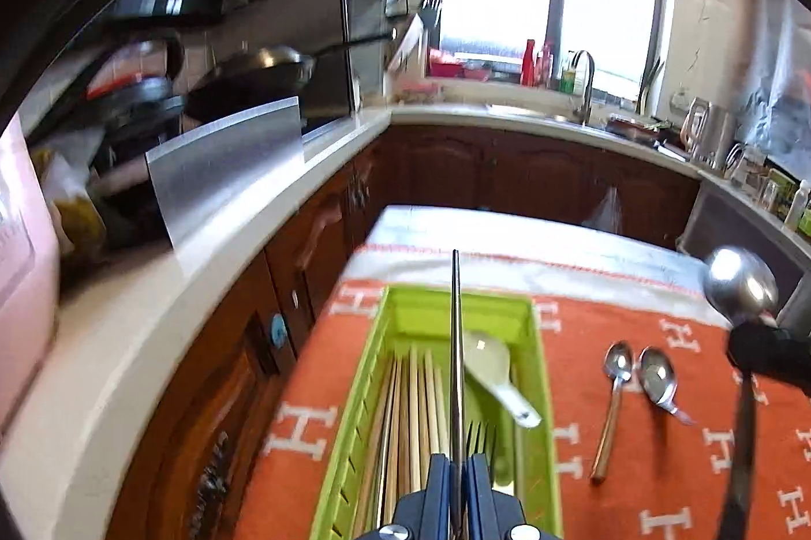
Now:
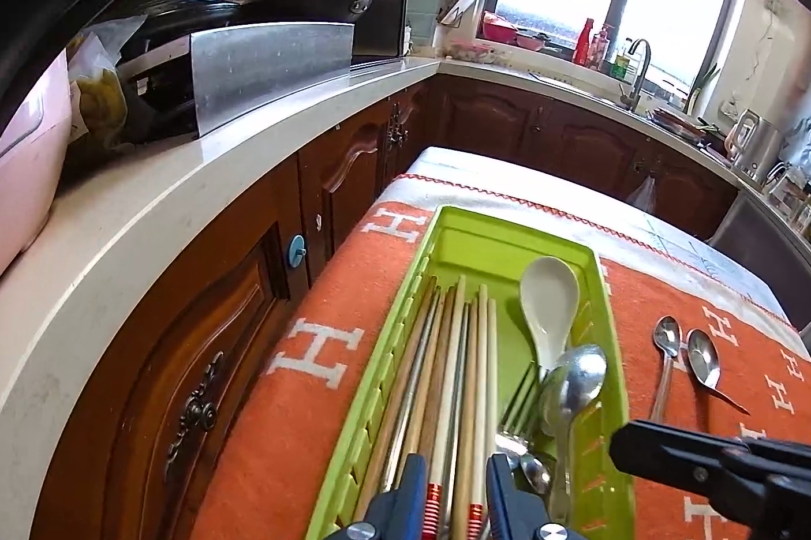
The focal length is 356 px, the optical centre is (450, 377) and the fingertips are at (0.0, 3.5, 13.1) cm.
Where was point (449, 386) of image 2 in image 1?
[415, 447]
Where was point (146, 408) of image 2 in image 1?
[170, 488]
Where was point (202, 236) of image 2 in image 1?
[194, 345]
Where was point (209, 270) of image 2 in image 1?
[205, 367]
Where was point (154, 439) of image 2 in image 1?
[179, 514]
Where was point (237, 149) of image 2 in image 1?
[210, 260]
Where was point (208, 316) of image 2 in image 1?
[210, 403]
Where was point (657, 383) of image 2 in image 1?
[606, 411]
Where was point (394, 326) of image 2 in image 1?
[357, 405]
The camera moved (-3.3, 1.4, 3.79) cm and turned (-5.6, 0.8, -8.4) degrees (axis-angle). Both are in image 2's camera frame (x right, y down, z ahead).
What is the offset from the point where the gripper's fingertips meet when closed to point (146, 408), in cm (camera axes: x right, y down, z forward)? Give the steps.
Match in image 1: (170, 488)
Lens distortion: too large to triangulate
Estimated depth ≈ 16.4 cm
Right of the camera ≈ -19.4 cm
Down from the camera ≈ 1.9 cm
From the fingertips = (right, down, depth) − fingertips = (-19.4, 1.9, 16.4) − (0.0, 3.5, 13.1) = (-19.4, -1.6, 3.3) cm
Would closing now pinch that exact spot? no
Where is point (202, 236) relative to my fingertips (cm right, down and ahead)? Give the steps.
Match in image 1: (194, 345)
Lens distortion: too large to triangulate
Estimated depth ≈ 17.8 cm
Right of the camera ≈ -16.3 cm
Down from the camera ≈ -9.3 cm
From the fingertips = (right, down, depth) − fingertips = (-16.3, -9.3, 17.8) − (0.0, 3.5, 13.1) = (-16.3, -12.8, 4.7) cm
Would closing now pinch that exact spot? no
